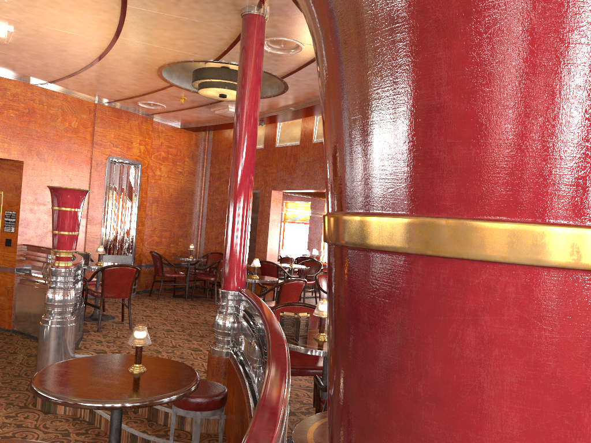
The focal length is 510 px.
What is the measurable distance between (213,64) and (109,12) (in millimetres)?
1996

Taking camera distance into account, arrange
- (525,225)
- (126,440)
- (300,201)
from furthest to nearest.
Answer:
1. (300,201)
2. (126,440)
3. (525,225)

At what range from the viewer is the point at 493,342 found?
0.27 m

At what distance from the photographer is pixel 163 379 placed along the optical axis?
8.85 feet

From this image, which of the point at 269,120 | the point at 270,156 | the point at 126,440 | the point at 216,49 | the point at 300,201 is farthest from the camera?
the point at 300,201

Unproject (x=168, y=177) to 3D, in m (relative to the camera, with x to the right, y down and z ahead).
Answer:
(-2.41, -0.96, 9.72)

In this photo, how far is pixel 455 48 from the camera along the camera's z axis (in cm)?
26

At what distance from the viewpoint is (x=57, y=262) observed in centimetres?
488

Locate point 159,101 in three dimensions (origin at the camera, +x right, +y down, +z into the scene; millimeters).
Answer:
(-2122, -1981, 7956)

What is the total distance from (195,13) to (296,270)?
625cm

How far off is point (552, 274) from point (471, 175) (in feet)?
0.21

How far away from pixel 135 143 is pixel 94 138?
784 mm

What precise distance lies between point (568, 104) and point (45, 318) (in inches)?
209

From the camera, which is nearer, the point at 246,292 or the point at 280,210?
the point at 246,292

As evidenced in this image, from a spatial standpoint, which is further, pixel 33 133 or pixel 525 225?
pixel 33 133

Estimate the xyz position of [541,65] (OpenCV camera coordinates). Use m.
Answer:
(0.12, -0.08, 0.25)

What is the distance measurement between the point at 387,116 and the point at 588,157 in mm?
105

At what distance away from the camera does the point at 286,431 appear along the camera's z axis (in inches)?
67.0

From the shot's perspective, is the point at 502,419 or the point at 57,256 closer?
the point at 502,419

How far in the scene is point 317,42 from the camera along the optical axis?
371 mm

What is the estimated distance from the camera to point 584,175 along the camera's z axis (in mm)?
247

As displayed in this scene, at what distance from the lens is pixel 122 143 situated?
859 centimetres

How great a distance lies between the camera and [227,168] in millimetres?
10177
